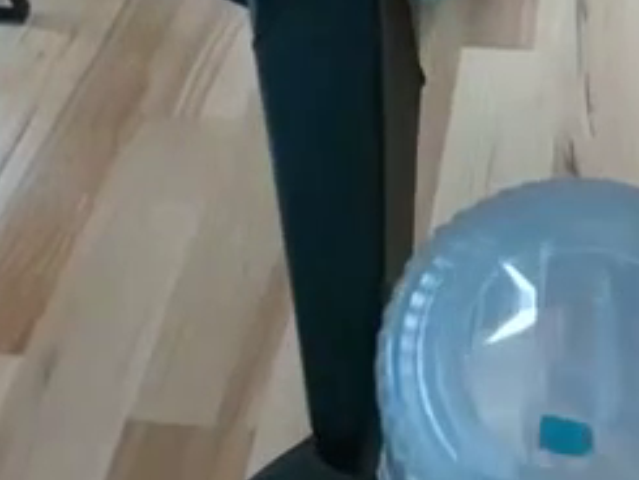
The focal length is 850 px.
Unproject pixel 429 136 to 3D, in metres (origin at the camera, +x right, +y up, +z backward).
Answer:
(0.046, 0.042, -0.348)

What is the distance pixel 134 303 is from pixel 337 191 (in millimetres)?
240

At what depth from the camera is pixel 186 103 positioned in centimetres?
38.2

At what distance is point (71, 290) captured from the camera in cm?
32.6

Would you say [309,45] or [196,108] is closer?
[309,45]

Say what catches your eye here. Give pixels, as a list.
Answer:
- clear ribbed-capped bottle (585,418)

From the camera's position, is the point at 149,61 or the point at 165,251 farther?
the point at 149,61

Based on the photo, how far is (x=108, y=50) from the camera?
41.1cm

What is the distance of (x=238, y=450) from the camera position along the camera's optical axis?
27.4 centimetres

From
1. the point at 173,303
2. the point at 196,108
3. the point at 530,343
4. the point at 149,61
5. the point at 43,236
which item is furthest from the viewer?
the point at 149,61

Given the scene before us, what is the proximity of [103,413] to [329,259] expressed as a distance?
0.220m

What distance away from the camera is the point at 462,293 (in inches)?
2.97

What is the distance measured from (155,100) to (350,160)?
31.1 centimetres

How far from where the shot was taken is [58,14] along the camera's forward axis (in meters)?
0.433

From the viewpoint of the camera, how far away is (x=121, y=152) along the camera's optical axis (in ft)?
1.205

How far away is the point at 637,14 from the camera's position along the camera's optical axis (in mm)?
378

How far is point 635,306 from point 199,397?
23.1 cm

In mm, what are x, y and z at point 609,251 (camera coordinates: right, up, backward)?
(26, -1, -74)
